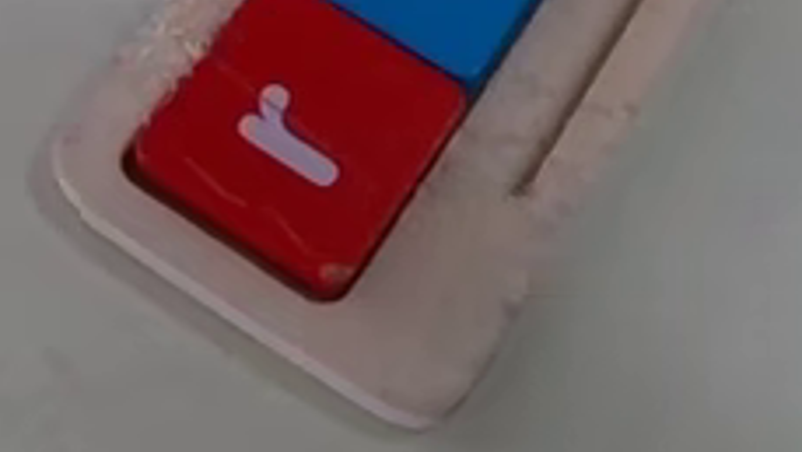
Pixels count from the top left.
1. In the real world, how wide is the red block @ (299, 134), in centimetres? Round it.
3
